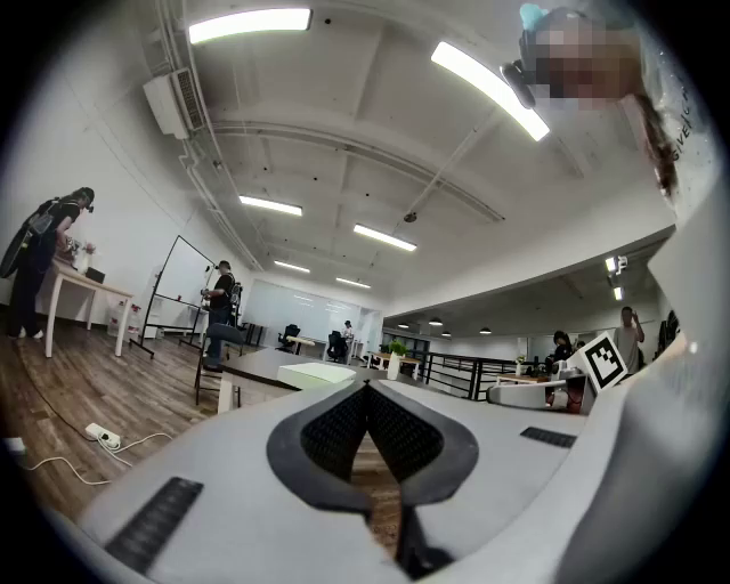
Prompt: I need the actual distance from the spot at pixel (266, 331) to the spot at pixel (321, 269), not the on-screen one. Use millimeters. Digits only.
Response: 3087

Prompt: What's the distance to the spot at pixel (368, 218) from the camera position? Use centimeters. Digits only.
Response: 391.0

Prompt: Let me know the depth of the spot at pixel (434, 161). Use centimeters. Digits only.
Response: 200.8

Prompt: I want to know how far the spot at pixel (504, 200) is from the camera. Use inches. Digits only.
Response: 88.4

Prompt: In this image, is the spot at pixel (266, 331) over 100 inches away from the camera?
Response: yep

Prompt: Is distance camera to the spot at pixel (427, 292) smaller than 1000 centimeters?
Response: yep

